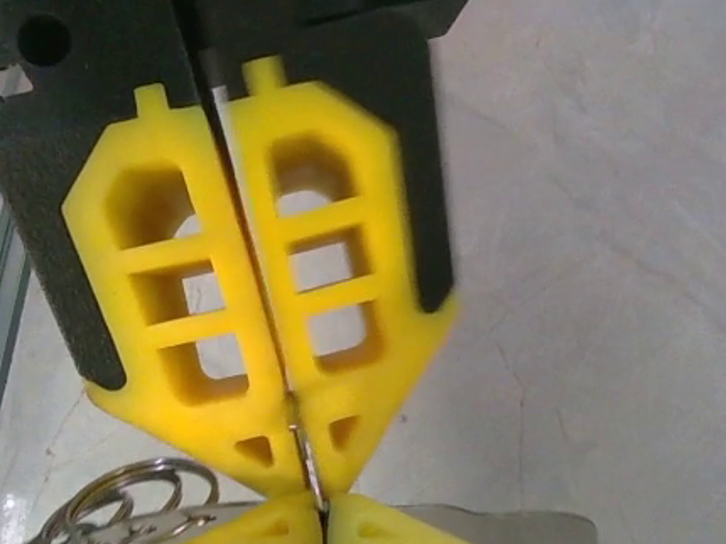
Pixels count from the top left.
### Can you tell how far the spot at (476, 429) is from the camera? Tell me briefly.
The camera sees the spot at (476, 429) at a depth of 0.297 m.

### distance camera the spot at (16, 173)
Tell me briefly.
The depth of the spot at (16, 173) is 0.078 m.

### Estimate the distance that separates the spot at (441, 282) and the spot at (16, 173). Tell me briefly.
Taking depth into account, the spot at (441, 282) and the spot at (16, 173) are 0.057 m apart.

